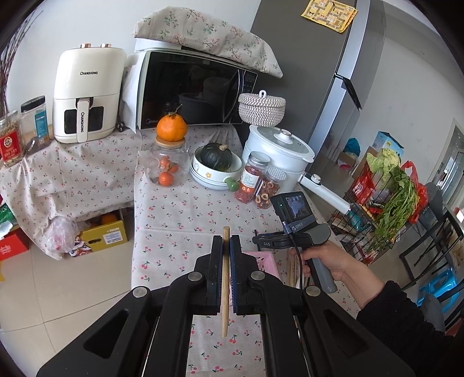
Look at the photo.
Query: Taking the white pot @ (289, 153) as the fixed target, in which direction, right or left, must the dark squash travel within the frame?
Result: right
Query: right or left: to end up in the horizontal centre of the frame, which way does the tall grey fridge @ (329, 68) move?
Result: left
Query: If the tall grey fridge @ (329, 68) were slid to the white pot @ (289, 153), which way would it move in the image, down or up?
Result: down
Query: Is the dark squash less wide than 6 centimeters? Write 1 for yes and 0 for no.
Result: 0
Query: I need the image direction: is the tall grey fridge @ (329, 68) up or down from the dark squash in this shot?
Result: up
